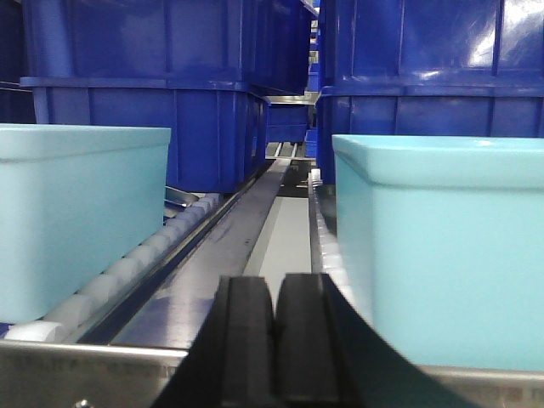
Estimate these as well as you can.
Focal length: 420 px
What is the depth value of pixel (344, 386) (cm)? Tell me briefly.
The estimated depth of pixel (344, 386) from the camera is 7.1 centimetres.
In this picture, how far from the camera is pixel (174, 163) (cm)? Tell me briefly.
The range from the camera to pixel (174, 163) is 62.0 centimetres.
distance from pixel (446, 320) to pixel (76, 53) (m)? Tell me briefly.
distance from pixel (446, 320) to pixel (76, 53) is roughly 0.606 metres
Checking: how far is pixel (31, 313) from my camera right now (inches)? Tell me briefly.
Seen from the camera, pixel (31, 313) lies at a depth of 9.6 inches.
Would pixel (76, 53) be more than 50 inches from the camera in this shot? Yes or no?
No.
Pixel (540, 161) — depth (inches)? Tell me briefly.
Along the camera's viewing axis, pixel (540, 161) is 6.9 inches out.
